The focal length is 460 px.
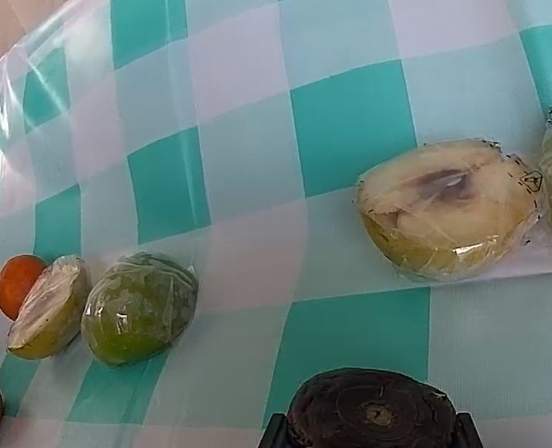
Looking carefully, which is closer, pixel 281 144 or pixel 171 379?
pixel 171 379

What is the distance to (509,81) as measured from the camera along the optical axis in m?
0.177

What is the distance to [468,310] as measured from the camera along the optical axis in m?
0.146

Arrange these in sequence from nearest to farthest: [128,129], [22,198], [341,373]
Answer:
[341,373] < [128,129] < [22,198]

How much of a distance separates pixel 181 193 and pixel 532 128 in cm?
18.2

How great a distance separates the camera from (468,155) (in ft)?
0.526

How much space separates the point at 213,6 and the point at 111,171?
118 mm

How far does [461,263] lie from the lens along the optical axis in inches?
5.24

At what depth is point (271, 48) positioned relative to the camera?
0.234 m

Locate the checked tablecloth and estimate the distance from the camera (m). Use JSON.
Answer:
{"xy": [520, 41], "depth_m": 0.174}

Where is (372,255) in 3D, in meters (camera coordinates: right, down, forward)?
(0.039, 0.012, 0.185)

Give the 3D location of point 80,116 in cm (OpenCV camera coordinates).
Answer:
(-13.9, -8.0, 30.1)

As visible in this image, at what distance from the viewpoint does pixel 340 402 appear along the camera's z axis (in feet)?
0.340

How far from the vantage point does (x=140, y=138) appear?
0.273 m

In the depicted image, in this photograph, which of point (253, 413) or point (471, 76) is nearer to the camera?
point (253, 413)

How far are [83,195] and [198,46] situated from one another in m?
0.127

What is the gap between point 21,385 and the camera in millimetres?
243

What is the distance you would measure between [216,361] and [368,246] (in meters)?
0.078
